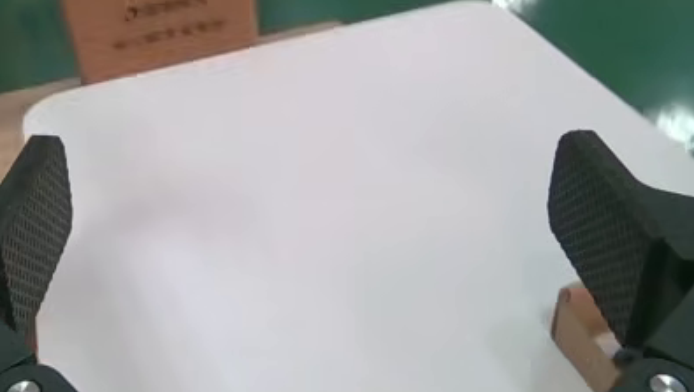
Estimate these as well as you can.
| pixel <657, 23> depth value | 2.2 meters |
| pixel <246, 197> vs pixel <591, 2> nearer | pixel <246, 197> |
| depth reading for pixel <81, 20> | 1.6 meters |
